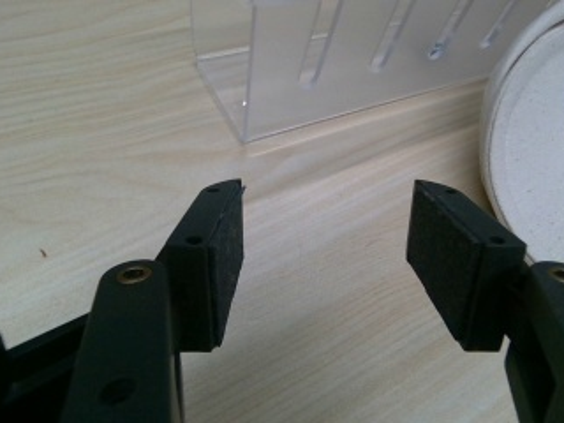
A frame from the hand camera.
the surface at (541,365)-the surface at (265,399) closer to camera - The surface at (541,365).
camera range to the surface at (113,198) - 0.157 m.
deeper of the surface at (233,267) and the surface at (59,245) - The surface at (59,245).
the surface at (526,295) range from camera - 0.069 m.
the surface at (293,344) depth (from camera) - 0.134 m.
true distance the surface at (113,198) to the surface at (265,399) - 0.096 m.
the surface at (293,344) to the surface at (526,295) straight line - 0.083 m.
